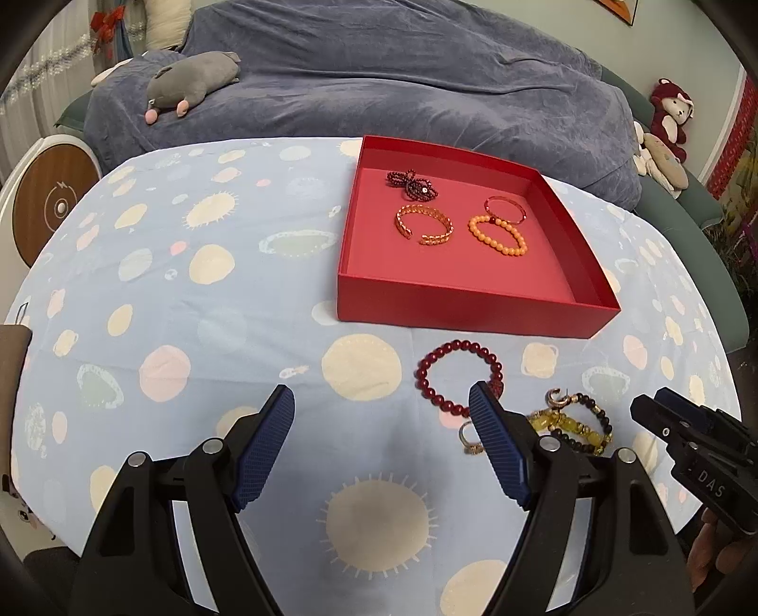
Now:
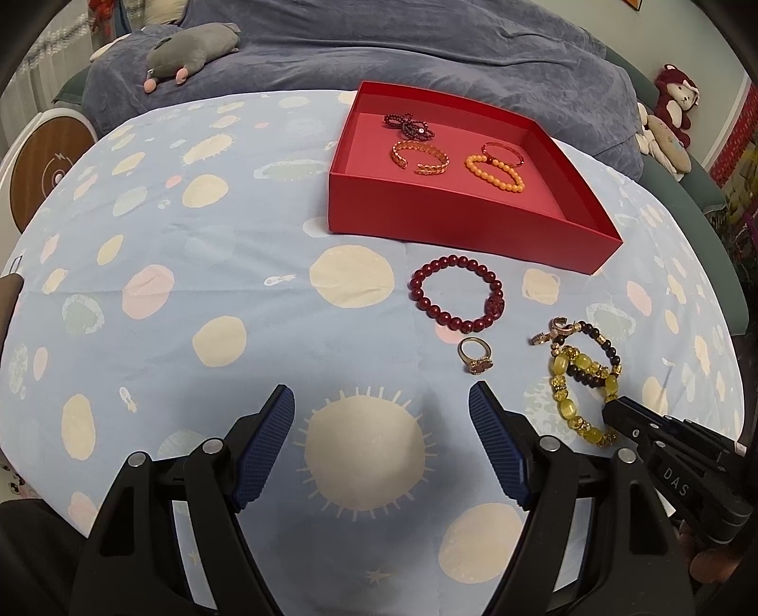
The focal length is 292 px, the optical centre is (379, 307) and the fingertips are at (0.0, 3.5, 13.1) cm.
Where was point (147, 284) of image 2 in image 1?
[162, 366]
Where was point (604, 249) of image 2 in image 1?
[603, 317]
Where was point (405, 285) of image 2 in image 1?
[411, 375]
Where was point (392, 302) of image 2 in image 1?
[400, 394]
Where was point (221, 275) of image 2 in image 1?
[236, 365]
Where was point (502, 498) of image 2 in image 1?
[494, 553]
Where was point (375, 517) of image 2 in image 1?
[387, 576]
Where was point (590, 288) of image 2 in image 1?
[586, 353]
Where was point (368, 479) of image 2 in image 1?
[380, 547]
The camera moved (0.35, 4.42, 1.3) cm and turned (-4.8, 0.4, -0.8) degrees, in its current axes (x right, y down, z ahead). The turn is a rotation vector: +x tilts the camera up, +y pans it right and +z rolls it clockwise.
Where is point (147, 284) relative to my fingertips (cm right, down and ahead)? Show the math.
Same point in image 1: (162, 366)
Lens distortion: too large to triangulate
Depth ≈ 16.1 cm
Right of the camera ≈ -16.8 cm
Down from the camera ≈ -1.7 cm
From the fingertips = (right, down, depth) − fingertips = (-16.8, -1.7, 16.1) − (0.0, 3.5, 13.1) = (-16.8, -5.2, 3.0) cm
Between the fingers? no
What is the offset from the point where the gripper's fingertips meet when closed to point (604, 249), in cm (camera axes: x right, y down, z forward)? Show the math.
Same point in image 1: (603, 317)
Lens distortion: too large to triangulate
Depth ≈ 18.9 cm
Right of the camera ≈ 19.0 cm
Down from the camera ≈ -4.9 cm
From the fingertips = (right, down, depth) − fingertips = (19.0, -4.9, 18.9) − (0.0, 3.5, 13.1) = (19.0, -8.4, 5.8) cm
Between the fingers? no
